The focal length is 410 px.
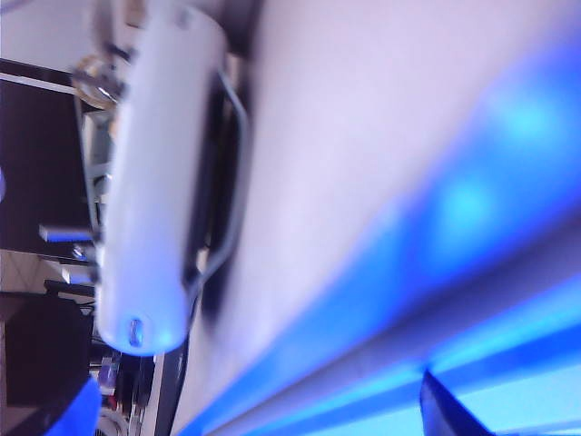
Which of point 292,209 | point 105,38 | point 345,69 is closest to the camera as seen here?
point 345,69

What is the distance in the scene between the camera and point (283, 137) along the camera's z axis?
135 mm

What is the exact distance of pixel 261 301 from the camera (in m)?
0.131

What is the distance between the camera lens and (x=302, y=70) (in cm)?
12.4

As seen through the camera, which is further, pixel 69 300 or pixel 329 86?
pixel 69 300

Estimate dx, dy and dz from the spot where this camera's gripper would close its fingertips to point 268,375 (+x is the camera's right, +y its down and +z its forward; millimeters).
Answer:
(-1, 18, 48)

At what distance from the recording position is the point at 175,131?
18.0 centimetres

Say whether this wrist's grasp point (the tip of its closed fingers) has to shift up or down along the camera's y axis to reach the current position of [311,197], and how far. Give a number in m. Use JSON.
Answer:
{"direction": "up", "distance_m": 0.042}

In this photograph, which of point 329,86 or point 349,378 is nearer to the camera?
point 329,86

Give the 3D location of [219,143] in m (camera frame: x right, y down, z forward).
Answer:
(-0.038, -0.037, 0.207)

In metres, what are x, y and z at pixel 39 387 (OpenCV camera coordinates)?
(-1.048, 0.698, 1.690)

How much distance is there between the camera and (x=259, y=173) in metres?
0.165

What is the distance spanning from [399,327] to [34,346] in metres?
1.775

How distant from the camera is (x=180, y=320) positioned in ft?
0.629

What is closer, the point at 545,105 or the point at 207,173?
the point at 545,105

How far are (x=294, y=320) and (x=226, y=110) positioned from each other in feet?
0.464

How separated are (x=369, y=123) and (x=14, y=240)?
0.988 m

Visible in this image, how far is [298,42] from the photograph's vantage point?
13.4 centimetres

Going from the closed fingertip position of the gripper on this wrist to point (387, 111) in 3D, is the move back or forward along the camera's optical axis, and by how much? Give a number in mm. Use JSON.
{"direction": "back", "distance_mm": 27}

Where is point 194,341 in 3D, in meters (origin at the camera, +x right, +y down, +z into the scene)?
(-0.073, 0.089, 0.298)

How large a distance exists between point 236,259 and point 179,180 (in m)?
0.043

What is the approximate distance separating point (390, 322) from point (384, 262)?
0.095ft

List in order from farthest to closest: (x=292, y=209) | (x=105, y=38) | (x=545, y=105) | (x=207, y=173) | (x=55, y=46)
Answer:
(x=55, y=46) > (x=105, y=38) > (x=207, y=173) > (x=292, y=209) > (x=545, y=105)

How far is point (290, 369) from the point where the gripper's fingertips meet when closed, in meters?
0.042

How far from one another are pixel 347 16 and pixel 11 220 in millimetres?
916

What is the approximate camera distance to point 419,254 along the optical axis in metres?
0.072

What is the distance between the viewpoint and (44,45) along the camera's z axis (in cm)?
72.9
